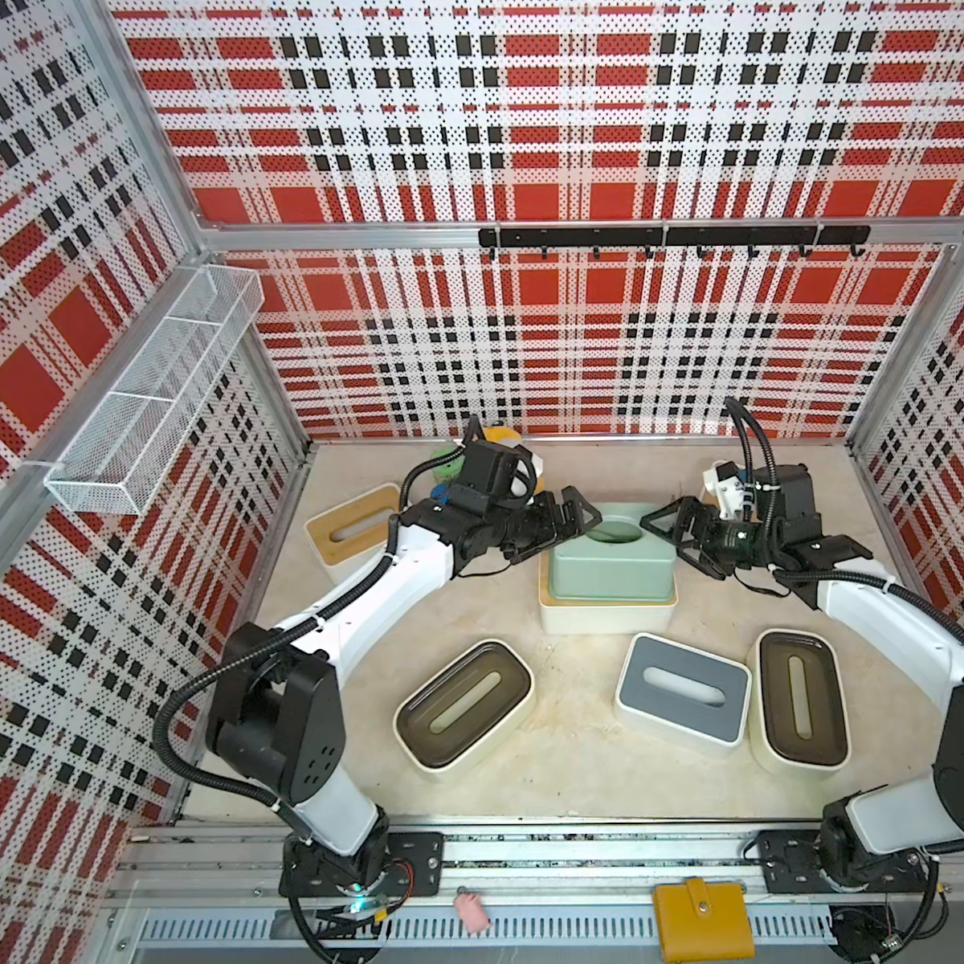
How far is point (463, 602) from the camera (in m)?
0.993
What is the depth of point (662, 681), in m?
0.868
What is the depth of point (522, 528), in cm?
73.1
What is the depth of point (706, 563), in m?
0.776
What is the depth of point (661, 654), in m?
0.884
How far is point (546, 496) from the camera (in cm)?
74.7
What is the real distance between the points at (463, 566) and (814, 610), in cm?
38.1
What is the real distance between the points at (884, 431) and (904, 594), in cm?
75.3
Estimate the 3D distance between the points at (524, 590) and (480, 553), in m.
0.386
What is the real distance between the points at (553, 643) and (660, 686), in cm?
18.0
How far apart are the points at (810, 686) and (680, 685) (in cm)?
18.1
